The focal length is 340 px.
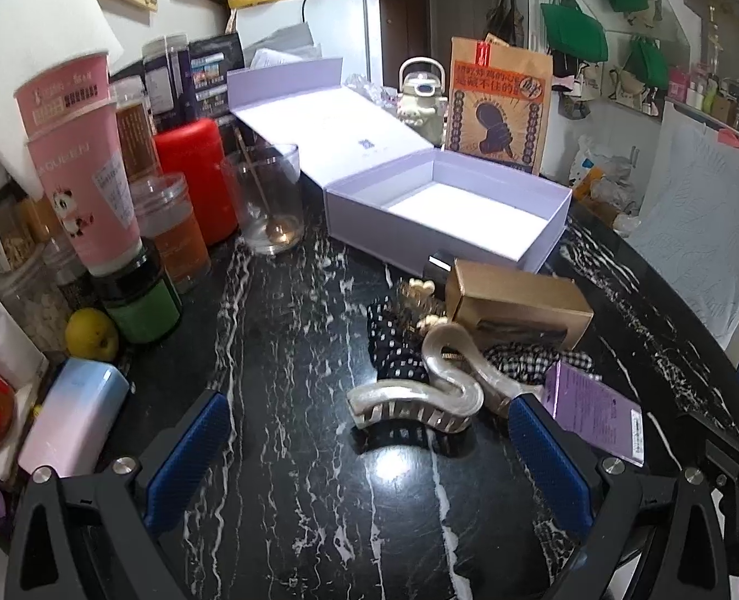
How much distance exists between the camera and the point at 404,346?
22.9 centimetres

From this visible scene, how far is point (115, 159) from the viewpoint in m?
0.19

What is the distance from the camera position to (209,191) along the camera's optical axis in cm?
34.9

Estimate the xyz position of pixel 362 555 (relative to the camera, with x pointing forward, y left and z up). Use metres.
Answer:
(0.145, 0.003, -0.139)

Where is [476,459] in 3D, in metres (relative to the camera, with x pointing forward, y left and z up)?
(0.187, -0.067, -0.100)

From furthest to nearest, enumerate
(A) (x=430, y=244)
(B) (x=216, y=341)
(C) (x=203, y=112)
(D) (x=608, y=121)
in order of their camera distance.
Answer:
(D) (x=608, y=121) > (C) (x=203, y=112) > (A) (x=430, y=244) > (B) (x=216, y=341)

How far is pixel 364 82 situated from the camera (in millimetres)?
578

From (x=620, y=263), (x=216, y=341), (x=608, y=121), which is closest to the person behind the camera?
(x=216, y=341)

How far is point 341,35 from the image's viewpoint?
0.89 metres

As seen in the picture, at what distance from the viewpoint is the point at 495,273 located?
0.727 feet

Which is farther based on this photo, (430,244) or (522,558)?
(430,244)

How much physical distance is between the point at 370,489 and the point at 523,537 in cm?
9.7

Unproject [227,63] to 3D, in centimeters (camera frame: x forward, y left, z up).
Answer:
(37.5, 20.8, 34.9)

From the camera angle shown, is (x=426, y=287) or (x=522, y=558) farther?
(x=426, y=287)

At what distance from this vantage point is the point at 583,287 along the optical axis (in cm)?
30.6

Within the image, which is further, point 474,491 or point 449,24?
point 449,24

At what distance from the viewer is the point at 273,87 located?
16.92 inches

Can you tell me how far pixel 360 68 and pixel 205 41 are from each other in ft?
2.62

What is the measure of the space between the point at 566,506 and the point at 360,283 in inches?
10.83

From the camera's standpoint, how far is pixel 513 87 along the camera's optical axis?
384mm

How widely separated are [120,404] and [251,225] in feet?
0.74

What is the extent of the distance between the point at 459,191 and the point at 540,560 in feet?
1.54

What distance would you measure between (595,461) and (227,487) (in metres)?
0.20
